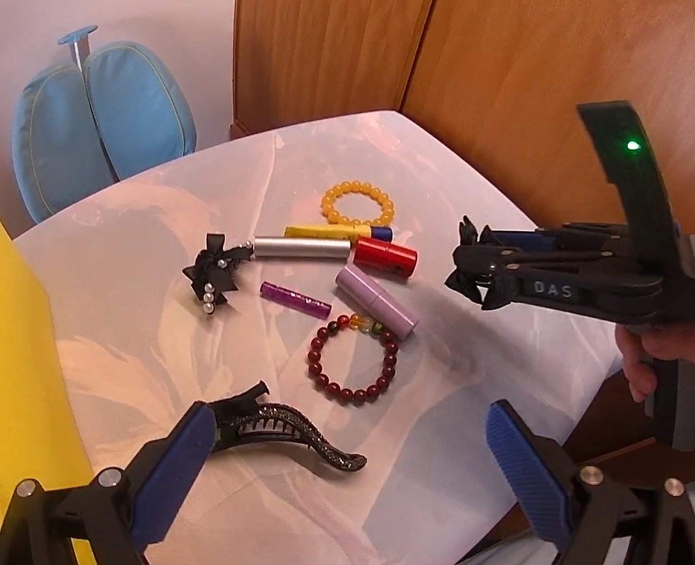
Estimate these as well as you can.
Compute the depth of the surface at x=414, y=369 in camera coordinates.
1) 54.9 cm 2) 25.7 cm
2) 25.7 cm
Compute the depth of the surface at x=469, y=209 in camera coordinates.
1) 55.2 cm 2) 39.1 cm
2) 39.1 cm
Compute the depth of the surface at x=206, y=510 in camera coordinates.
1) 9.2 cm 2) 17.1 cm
2) 17.1 cm
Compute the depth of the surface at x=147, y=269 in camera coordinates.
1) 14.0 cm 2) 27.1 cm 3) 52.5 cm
2) 27.1 cm
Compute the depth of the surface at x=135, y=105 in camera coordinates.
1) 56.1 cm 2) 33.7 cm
1) 56.1 cm
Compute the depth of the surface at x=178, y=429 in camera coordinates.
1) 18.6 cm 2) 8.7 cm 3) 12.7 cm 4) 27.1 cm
2) 8.7 cm
